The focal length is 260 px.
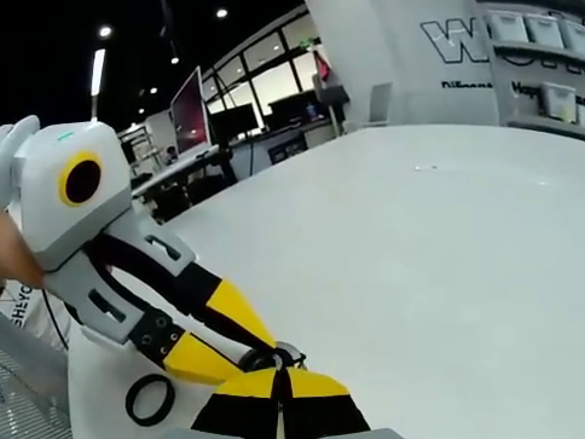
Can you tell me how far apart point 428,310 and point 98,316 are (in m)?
0.201

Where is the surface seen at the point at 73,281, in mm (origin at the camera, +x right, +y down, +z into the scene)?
(-120, 31, 99)

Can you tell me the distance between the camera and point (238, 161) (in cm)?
194.1

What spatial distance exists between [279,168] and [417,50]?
7.026 ft

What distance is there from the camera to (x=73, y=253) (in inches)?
4.19

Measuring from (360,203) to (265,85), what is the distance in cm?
419.1

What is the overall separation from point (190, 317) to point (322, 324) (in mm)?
125

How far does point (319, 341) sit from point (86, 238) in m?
0.162

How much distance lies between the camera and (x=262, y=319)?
189mm

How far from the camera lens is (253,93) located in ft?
13.359

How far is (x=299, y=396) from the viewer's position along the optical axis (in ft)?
0.239

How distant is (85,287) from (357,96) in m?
2.625

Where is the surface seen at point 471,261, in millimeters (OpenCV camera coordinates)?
(153, 32, 177)

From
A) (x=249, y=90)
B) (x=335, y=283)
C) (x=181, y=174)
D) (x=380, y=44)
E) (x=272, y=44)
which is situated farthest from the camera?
(x=249, y=90)

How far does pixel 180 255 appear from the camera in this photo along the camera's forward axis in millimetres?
143

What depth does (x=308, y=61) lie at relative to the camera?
3173 millimetres

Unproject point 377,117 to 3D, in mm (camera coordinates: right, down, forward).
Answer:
(783, -942, 2140)

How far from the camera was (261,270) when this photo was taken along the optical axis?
0.257 m

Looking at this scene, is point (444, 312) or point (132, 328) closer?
point (132, 328)

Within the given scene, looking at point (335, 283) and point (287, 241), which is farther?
point (287, 241)

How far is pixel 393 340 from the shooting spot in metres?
0.139

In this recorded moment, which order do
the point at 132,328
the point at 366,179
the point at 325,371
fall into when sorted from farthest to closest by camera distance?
the point at 366,179, the point at 325,371, the point at 132,328

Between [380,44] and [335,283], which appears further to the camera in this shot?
[380,44]
